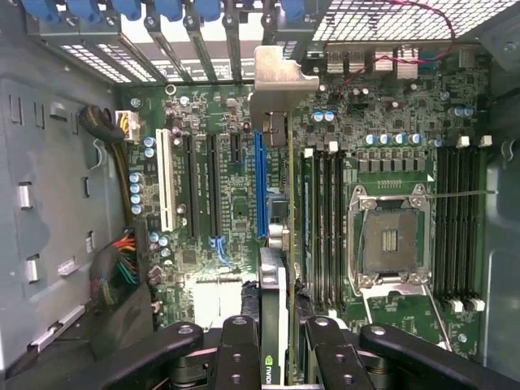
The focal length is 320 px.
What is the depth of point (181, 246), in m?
0.286
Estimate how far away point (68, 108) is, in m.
0.202
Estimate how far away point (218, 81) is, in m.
0.270
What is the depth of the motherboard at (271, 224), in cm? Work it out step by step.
Real span ~ 30.4 cm
Opposite edges: (149, 236), (484, 206)
Span in the image = sqrt((484 - 149)**2 + (236 - 206)**2) = 336 px
Depth = focal length * real span / span in the image = 320 * 30.4 / 336 = 29.0 cm
